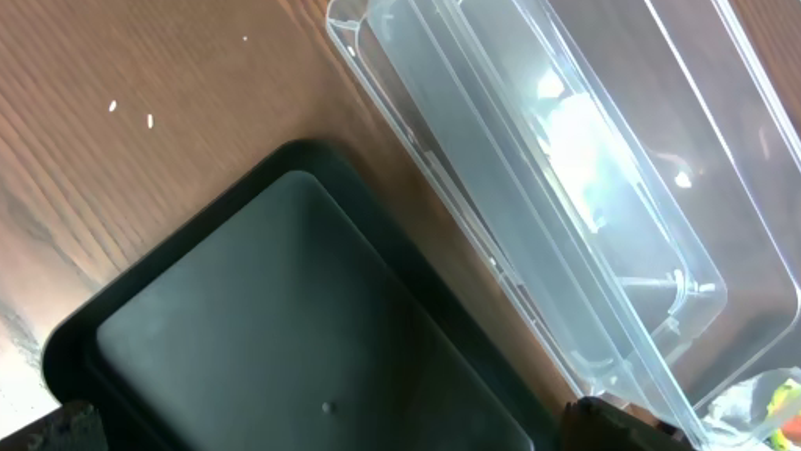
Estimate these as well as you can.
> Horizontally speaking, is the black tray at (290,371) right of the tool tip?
no
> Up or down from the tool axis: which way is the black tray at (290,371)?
down
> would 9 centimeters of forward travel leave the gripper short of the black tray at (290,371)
yes
